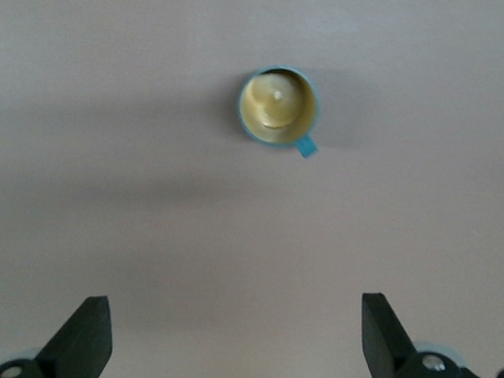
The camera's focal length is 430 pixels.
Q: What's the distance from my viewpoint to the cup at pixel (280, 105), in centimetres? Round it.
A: 53
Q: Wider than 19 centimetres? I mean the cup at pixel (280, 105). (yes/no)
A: No
